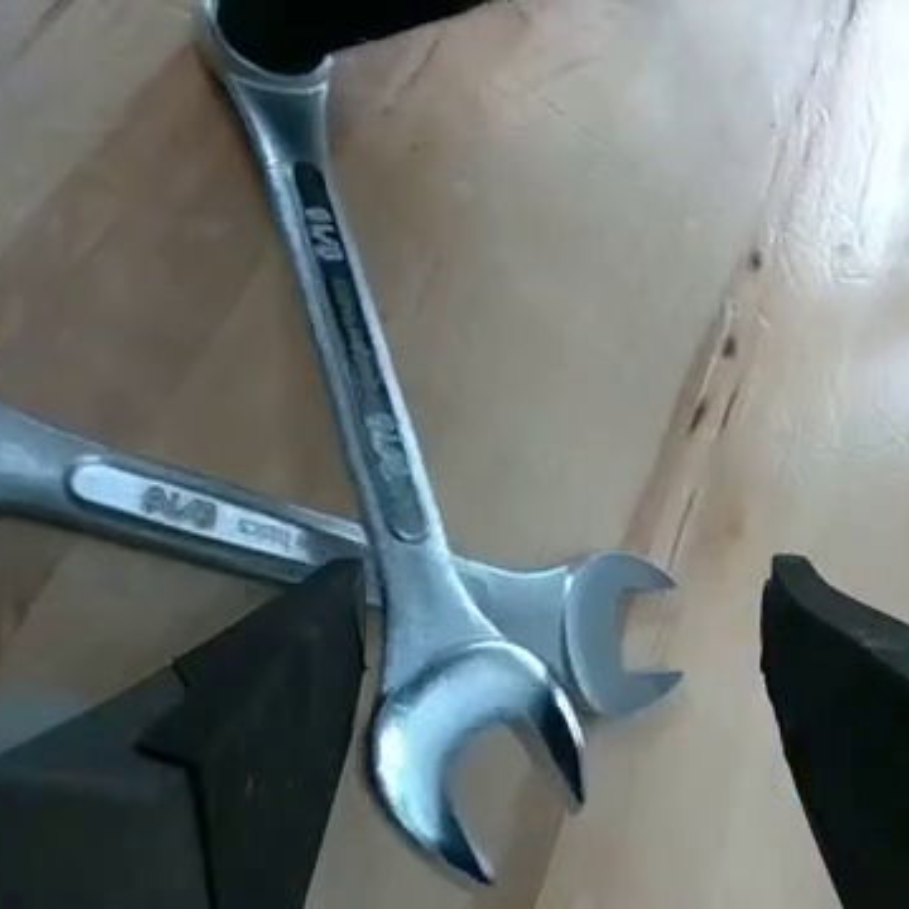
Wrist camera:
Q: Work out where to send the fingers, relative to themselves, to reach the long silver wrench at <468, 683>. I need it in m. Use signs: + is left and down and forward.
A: +0.014, +0.021, +0.012
